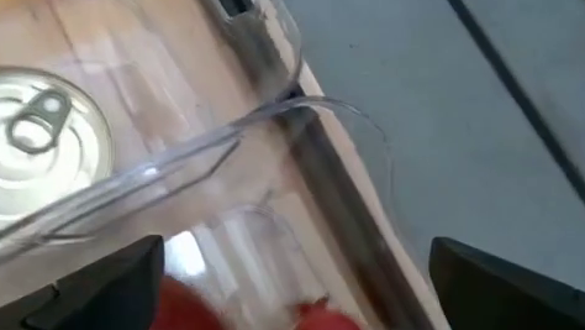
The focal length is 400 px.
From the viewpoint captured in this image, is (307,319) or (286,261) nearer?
(307,319)

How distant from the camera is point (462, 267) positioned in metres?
0.094

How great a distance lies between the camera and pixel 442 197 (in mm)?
1360

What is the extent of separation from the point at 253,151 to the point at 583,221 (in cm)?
166.9

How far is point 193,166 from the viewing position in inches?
9.41

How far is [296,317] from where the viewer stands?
8.99 inches

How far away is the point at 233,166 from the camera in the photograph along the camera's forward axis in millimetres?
247

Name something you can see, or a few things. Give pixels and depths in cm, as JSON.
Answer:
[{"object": "pull-tab can", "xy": [1, 162], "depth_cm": 16.5}]

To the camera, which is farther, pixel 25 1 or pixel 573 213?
pixel 573 213

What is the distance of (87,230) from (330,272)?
14.2cm

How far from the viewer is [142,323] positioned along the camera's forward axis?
87 millimetres

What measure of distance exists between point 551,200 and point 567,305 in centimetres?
168.6

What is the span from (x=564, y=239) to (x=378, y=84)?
0.847 meters

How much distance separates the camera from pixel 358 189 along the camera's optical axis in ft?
0.806

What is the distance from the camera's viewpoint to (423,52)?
5.134ft

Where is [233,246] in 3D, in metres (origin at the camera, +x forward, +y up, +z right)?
(0.231, -0.048, -0.035)

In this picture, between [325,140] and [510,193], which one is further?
[510,193]

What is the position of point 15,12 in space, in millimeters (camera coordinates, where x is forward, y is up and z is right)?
(234, 93, -169)
